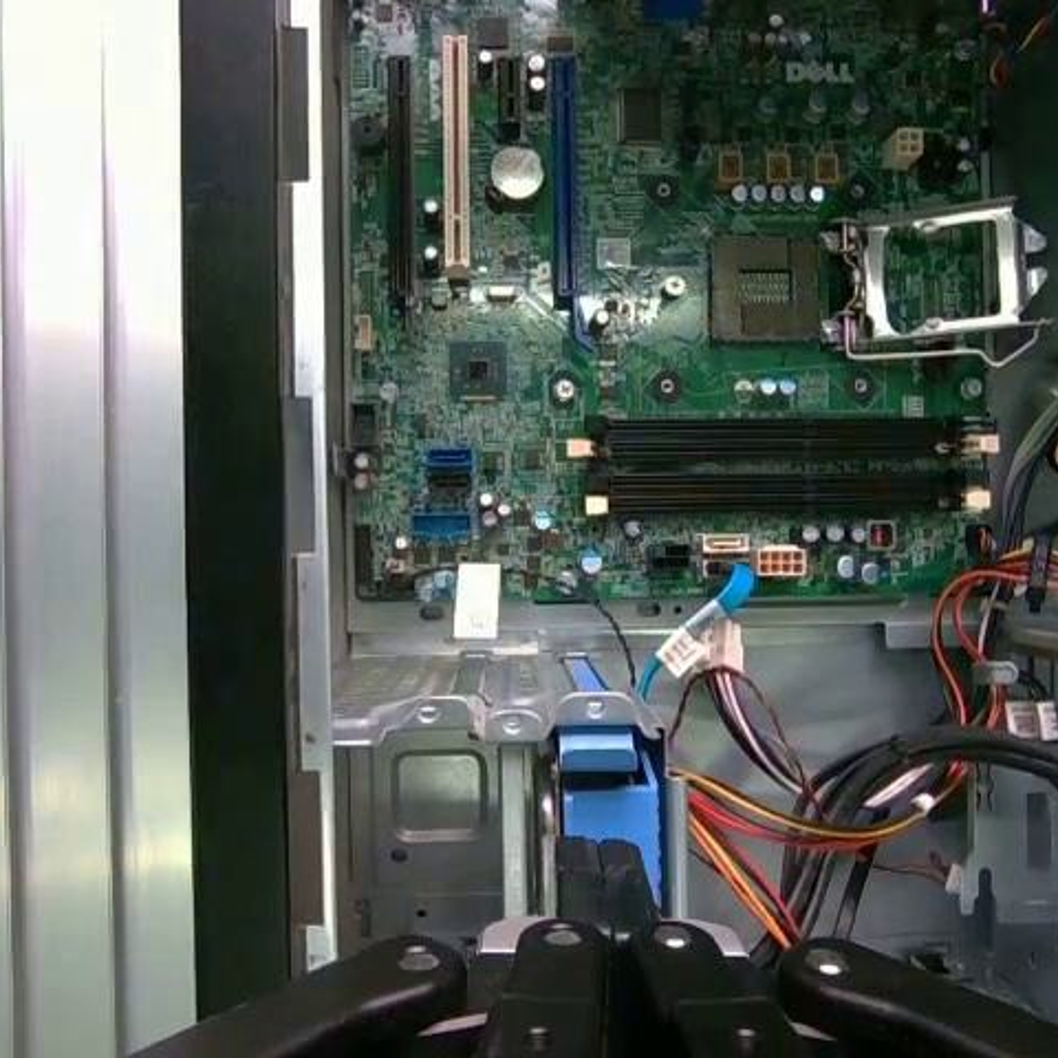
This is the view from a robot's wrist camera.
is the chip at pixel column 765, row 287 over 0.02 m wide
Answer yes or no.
Yes.
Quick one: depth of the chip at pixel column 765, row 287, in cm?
33.2
